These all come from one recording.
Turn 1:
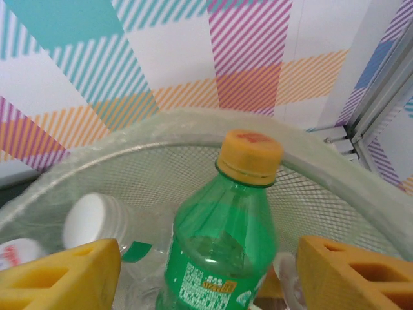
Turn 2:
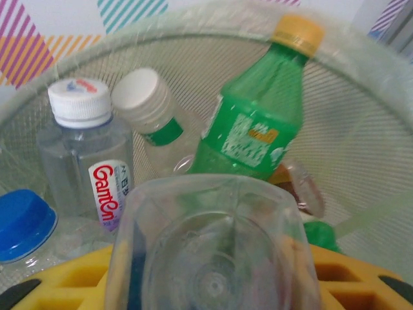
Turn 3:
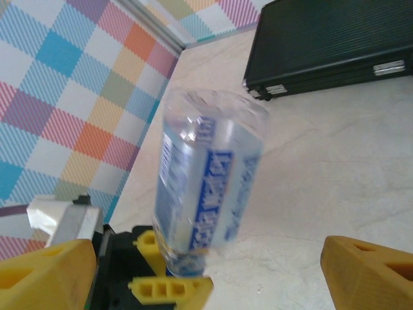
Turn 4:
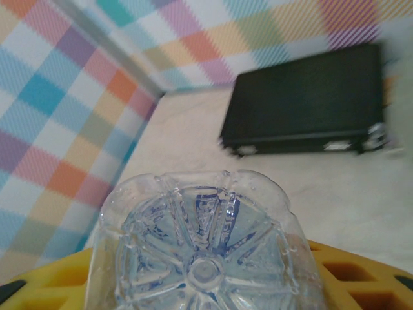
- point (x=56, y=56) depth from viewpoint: 69.5 cm
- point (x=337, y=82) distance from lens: 44.6 cm
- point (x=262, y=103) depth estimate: 52.5 cm
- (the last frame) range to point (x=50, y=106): 69.2 cm
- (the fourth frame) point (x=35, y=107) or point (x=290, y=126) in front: point (x=290, y=126)
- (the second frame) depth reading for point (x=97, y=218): 17.0 cm
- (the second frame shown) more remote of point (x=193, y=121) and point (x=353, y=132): point (x=193, y=121)
